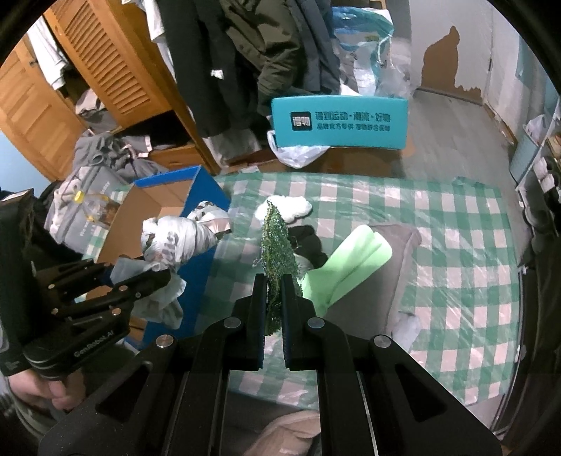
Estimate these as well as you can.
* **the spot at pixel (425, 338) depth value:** 0.23 m
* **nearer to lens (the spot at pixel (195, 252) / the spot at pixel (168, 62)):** The spot at pixel (195, 252)
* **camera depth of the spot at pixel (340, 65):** 0.40 m
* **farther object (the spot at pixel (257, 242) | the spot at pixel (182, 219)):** The spot at pixel (257, 242)
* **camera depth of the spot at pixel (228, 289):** 0.35 m
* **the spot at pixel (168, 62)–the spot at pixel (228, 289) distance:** 0.73 m
